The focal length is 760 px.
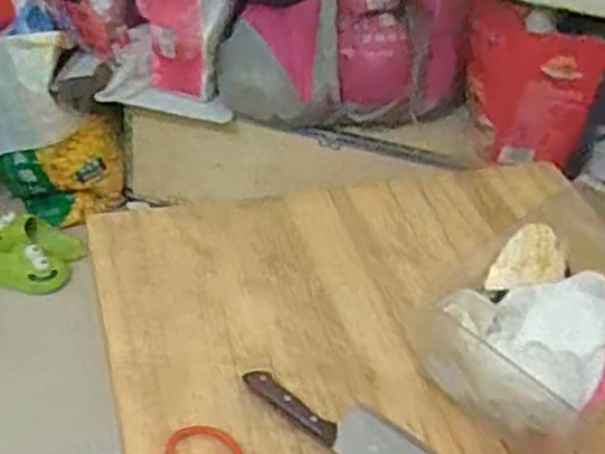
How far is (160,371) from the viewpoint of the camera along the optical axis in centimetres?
88.4

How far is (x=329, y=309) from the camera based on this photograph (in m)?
1.015

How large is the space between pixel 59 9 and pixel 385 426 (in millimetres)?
1102

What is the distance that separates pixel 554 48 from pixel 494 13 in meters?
0.127

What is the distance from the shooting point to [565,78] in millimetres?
1538

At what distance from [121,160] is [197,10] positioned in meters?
0.368

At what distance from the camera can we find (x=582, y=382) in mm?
814

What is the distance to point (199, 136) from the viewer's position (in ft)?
5.520

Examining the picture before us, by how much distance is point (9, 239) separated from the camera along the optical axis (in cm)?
163.3

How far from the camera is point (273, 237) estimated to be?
3.564ft

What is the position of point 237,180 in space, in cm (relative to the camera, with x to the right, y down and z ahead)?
(-15.2, -10.3, 175.7)

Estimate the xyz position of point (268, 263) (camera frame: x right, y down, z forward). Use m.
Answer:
(-0.048, 0.051, 1.045)

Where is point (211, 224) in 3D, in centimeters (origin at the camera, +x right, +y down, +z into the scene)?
(-13.4, -0.3, 111.1)

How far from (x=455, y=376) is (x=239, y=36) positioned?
3.055 ft

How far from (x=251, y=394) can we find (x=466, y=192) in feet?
1.647

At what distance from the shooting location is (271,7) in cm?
156.4

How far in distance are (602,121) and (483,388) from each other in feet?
2.972

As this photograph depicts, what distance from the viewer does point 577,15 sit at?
147.0cm
